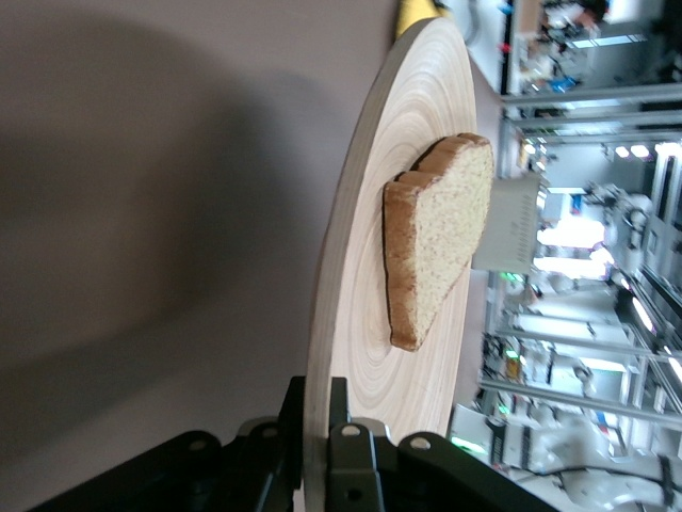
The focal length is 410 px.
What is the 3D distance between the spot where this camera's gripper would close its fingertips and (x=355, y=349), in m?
0.04

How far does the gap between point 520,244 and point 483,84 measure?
1.607 ft

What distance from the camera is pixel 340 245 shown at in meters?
0.12

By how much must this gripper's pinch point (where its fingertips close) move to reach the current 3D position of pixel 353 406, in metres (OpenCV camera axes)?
(0.015, 0.008, 0.033)

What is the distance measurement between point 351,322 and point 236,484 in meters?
0.10

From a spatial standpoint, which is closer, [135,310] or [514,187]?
[135,310]

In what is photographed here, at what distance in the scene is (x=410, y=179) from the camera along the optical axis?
0.667ft

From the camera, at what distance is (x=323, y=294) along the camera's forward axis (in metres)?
0.12

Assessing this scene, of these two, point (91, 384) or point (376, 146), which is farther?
point (91, 384)

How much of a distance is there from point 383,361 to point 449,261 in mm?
74

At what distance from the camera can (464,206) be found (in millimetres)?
252

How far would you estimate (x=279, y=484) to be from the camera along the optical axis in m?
0.10

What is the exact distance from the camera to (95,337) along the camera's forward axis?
0.18 m

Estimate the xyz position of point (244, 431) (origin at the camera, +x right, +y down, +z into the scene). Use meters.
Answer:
(-0.031, 0.052, 0.126)

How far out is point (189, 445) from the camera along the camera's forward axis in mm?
108

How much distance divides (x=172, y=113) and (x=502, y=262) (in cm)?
100.7

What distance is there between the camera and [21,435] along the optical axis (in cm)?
16.1

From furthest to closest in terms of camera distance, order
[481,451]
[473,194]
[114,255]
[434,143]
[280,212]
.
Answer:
1. [481,451]
2. [280,212]
3. [473,194]
4. [434,143]
5. [114,255]

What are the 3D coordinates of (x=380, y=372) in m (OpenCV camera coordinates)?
(0.020, 0.062, 0.228)

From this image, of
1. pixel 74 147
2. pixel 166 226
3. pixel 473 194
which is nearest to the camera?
pixel 74 147

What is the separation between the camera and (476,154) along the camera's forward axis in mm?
248

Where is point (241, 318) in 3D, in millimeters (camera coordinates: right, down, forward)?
(-69, 39, 277)

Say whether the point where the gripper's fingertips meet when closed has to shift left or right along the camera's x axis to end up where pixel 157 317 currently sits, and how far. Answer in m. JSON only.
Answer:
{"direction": "left", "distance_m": 0.087}

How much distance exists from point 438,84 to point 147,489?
8.47 inches

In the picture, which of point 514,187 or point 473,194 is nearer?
point 473,194

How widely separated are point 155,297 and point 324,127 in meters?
0.21

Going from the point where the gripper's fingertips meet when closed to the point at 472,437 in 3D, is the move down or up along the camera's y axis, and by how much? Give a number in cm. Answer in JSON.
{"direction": "down", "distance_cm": 44.5}
